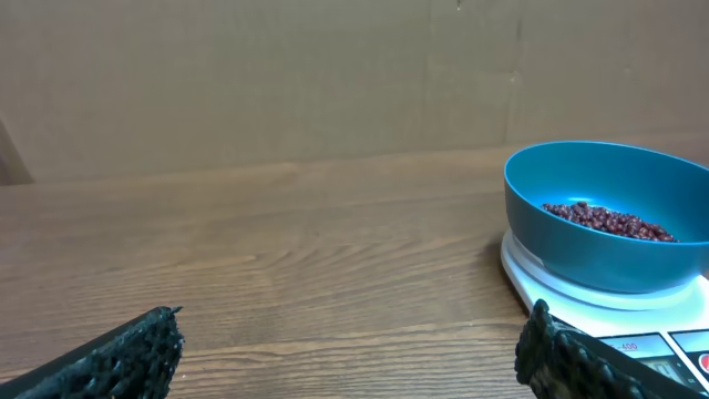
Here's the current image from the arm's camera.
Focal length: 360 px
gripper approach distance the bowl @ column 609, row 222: 0.21 m
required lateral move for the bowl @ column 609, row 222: Right
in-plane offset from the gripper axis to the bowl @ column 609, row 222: Right by 0.23 m, then down by 0.09 m
